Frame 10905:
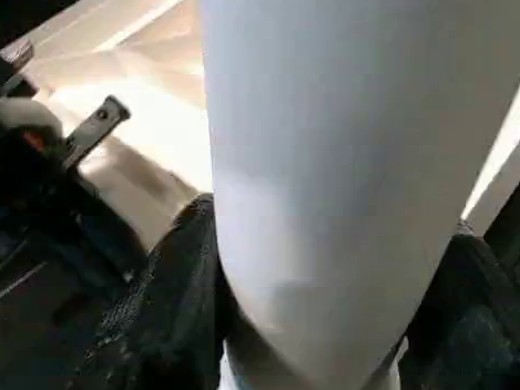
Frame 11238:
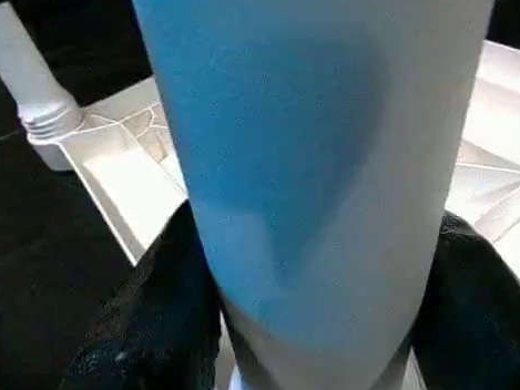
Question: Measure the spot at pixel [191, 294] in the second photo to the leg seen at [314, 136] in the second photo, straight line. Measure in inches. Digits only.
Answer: 1.4

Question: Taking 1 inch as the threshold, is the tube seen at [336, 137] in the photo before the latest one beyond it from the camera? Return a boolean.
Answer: true

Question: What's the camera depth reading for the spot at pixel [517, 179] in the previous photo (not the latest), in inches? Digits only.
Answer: 9.4

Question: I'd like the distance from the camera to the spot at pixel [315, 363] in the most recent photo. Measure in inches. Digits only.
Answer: 3.0

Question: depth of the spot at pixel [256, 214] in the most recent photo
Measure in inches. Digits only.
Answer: 2.4

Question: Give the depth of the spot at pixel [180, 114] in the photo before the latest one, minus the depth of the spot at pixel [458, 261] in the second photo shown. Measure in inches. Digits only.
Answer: 10.8

